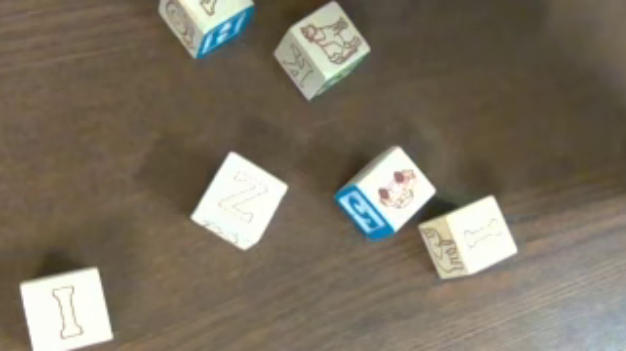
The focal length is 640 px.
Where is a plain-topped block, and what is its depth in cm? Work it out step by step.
Location: (469, 240)
Edges: (431, 255), (505, 225)
Span in the image = √((505 - 431)² + (255 - 225)²) = 80 px
True span ≈ 3.8 cm
Distance from the camera = focal length × true span / span in the image = 640 × 3.8 / 80 = 30.4 cm
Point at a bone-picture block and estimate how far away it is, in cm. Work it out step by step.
Location: (322, 49)
Edges: (289, 73), (353, 25)
Span in the image = √((353 - 289)² + (73 - 25)²) = 80 px
True span ≈ 3.8 cm
Distance from the camera = focal length × true span / span in the image = 640 × 3.8 / 80 = 30.4 cm
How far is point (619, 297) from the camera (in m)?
0.353
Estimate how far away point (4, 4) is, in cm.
29.5
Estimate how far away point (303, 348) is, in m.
0.303
